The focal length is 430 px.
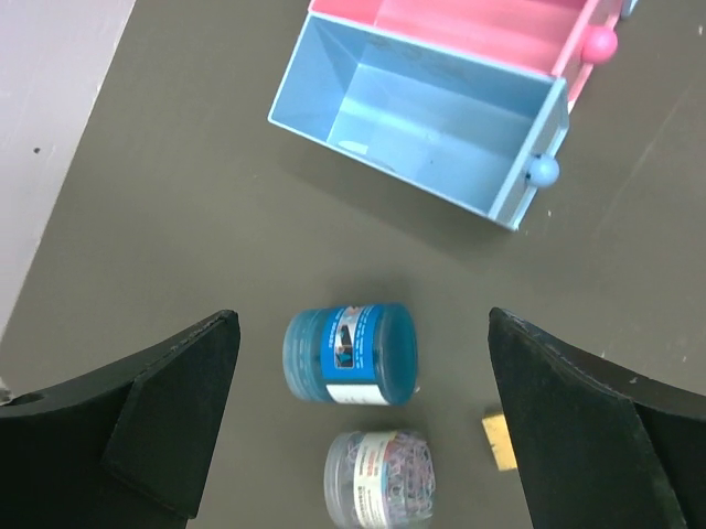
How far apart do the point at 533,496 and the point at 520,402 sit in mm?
23

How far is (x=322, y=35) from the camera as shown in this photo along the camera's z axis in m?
0.290

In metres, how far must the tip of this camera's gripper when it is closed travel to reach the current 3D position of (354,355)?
0.113

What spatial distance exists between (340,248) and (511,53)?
0.182m

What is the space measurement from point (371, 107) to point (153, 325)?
29.4 centimetres

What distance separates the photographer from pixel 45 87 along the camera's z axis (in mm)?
446

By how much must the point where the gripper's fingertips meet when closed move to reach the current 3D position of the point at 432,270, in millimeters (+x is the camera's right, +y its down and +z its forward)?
(51, -15, 155)

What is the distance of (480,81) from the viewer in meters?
0.254

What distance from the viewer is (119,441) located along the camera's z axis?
7.9cm

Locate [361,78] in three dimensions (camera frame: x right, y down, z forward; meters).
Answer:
(0.002, -0.146, 0.335)

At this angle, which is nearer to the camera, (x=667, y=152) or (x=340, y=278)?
(x=667, y=152)

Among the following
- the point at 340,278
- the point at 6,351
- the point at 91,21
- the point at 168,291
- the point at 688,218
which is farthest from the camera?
the point at 6,351

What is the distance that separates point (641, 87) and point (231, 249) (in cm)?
32.6

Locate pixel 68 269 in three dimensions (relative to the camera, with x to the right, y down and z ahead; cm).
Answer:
(-33.2, 0.5, 48.9)

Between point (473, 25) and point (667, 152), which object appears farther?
point (473, 25)

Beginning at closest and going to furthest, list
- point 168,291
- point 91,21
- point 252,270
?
point 252,270 < point 168,291 < point 91,21

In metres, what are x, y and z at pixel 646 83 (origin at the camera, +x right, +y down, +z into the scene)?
(0.173, -0.109, 0.255)

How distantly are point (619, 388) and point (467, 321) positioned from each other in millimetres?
214

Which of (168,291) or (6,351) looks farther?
(6,351)

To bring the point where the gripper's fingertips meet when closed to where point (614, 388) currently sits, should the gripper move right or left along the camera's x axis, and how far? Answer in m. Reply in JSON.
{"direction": "right", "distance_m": 0.047}

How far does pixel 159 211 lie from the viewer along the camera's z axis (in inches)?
16.90

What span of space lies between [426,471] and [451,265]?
13.9 centimetres

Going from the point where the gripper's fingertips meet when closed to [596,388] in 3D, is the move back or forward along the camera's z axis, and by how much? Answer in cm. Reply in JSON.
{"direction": "back", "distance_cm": 6.9}

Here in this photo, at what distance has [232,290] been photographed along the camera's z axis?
382mm

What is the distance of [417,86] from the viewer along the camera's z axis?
315 mm

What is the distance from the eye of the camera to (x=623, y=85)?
26.0 centimetres

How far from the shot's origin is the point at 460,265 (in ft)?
0.973
